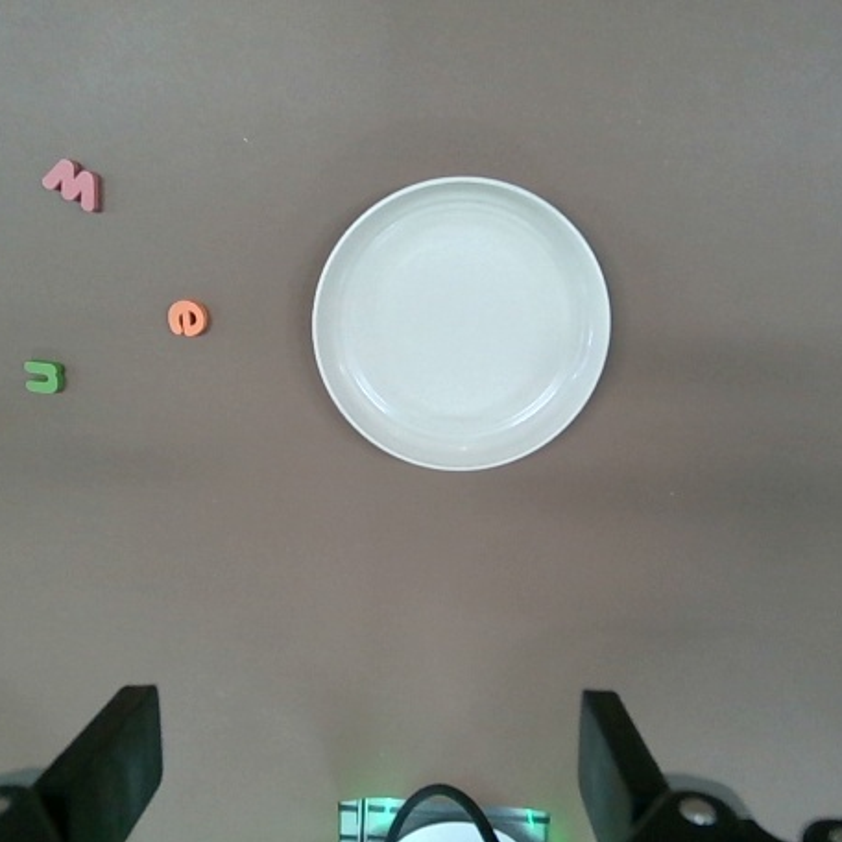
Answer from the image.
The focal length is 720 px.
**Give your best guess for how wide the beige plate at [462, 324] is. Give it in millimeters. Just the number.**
200

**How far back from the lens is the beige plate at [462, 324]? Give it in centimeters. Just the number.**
49.6

